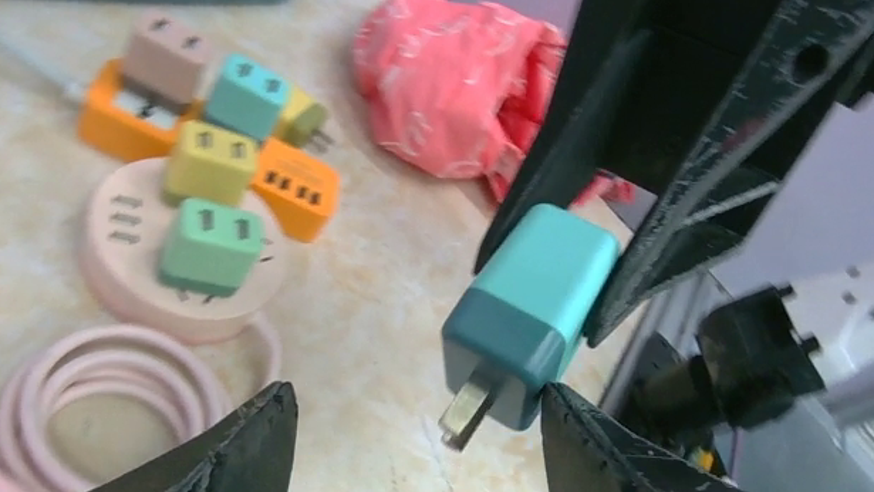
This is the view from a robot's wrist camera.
(1) After rotating the frame by 180°, which direction from the teal USB charger plug at x=527, y=307, left or right, would you look to find the orange strip at x=296, y=184?
Solution: right
(2) Drawing a vertical divider line midway between the teal USB charger plug at x=527, y=307 and the orange strip at x=296, y=184, which side of it is the teal USB charger plug at x=527, y=307 on, right or left?
Solution: right
(3) Which of the teal USB charger plug at x=527, y=307 or the orange strip at x=296, y=184 leaves more empty space between itself and the bottom of the image?
Solution: the orange strip
